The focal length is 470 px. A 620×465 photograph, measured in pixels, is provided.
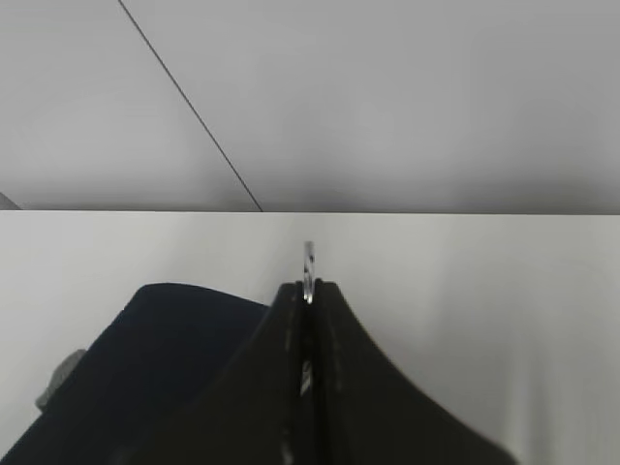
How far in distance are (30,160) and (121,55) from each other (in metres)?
0.285

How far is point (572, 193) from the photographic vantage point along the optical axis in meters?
0.384

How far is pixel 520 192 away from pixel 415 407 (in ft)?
1.216

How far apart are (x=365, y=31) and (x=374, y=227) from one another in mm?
160

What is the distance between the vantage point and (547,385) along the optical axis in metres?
0.291

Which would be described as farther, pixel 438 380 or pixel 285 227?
pixel 285 227

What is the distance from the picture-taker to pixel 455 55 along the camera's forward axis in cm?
31.3

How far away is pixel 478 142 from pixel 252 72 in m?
0.184

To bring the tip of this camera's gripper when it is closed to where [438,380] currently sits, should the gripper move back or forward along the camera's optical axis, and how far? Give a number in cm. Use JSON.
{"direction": "forward", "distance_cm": 19.4}

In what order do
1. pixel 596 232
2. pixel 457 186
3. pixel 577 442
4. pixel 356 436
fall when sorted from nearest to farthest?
pixel 356 436
pixel 577 442
pixel 596 232
pixel 457 186

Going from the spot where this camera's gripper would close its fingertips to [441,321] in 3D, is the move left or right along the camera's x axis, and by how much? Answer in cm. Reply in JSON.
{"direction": "right", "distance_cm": 9.2}

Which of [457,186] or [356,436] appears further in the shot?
[457,186]

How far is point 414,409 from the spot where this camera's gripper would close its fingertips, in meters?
0.056

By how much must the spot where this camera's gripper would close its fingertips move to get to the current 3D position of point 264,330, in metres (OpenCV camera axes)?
(-0.008, -0.003, -0.029)

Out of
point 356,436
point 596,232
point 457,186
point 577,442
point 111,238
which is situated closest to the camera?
point 356,436

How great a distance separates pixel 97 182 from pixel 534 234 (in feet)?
1.637

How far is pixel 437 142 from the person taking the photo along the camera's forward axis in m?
0.381

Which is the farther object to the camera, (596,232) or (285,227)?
(285,227)

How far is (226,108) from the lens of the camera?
0.417 m

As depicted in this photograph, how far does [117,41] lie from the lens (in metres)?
0.385

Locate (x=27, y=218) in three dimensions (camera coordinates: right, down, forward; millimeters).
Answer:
(-359, 5, 605)

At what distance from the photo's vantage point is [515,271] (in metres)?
0.339

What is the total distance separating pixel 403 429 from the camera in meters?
0.062

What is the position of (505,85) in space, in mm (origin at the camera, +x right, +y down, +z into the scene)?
(130, -87, 322)

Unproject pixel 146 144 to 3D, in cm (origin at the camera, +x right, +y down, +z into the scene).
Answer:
(-17.3, -7.3, 49.8)

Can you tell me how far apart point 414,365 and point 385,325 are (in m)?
0.037

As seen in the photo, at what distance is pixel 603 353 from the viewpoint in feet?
0.951
